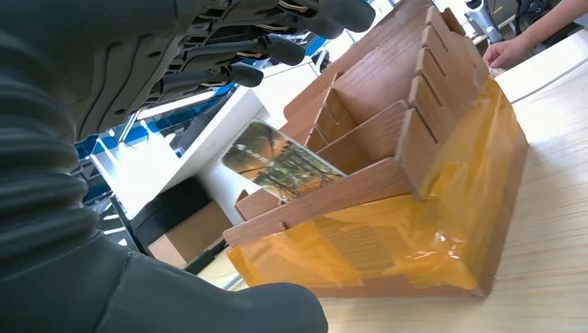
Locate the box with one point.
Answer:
(444,229)

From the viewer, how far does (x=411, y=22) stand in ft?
0.657

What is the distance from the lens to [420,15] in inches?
7.70

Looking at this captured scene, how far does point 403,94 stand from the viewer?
22.1 cm

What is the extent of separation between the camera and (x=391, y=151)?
0.472 ft

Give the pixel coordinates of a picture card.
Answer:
(281, 163)
